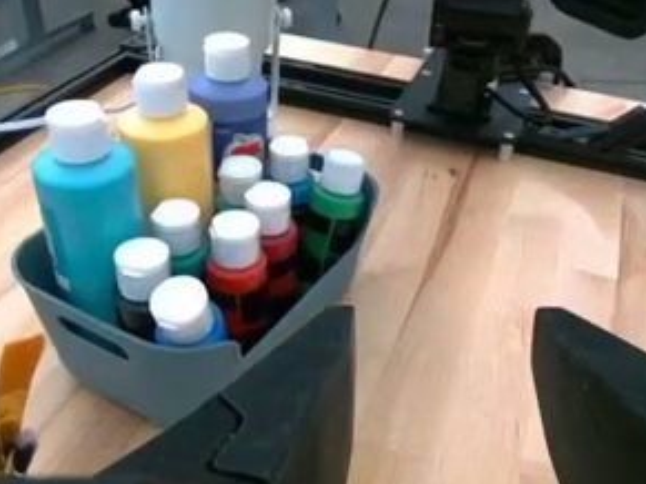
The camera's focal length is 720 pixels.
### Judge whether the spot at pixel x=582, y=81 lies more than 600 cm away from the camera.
no

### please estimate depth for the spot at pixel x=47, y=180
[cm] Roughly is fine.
36 cm

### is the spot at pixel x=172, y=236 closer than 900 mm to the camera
yes

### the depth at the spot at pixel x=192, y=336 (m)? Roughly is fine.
0.35 m

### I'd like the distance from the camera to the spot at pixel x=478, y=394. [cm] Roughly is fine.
44 cm

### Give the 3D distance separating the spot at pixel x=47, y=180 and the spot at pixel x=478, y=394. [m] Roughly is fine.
0.27 m

